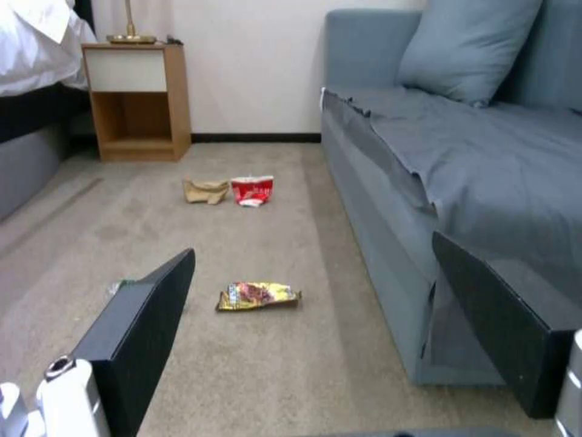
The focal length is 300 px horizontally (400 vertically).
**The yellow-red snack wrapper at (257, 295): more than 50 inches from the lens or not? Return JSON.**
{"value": false}

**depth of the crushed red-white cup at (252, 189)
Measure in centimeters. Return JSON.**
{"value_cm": 117.3}

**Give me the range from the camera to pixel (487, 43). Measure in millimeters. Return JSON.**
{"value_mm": 1026}

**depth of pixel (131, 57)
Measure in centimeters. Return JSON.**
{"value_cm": 142.3}

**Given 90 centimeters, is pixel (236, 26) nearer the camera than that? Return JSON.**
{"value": false}

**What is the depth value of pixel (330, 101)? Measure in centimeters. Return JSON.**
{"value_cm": 126.0}

